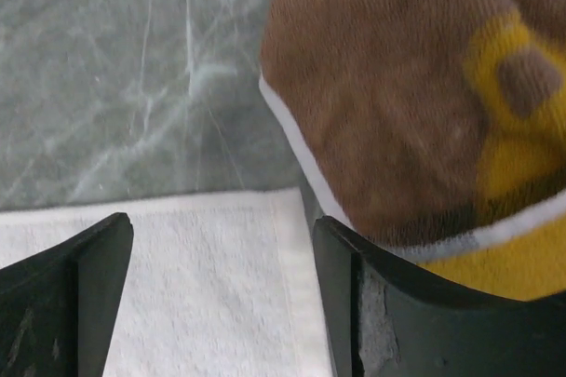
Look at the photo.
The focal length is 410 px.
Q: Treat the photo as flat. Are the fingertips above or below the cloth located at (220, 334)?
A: The fingertips appear above the cloth located at (220, 334) in the photo.
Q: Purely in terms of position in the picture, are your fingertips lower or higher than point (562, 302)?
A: The fingertips are higher in the picture.
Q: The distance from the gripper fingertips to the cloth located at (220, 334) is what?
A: Estimated at 68 mm.
